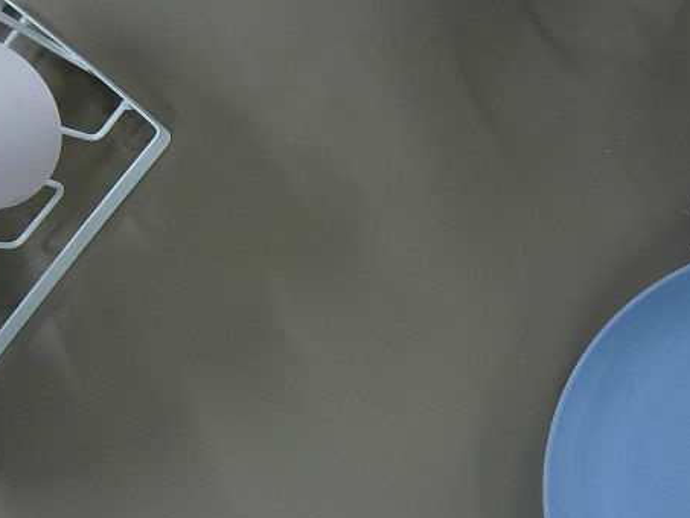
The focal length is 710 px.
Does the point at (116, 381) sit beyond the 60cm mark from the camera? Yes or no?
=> No
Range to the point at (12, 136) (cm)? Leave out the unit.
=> 28.1
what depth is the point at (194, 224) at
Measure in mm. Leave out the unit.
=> 383
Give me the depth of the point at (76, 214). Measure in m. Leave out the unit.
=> 0.396
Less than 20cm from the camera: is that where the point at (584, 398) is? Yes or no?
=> No
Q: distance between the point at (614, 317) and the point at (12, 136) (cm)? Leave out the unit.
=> 26.2
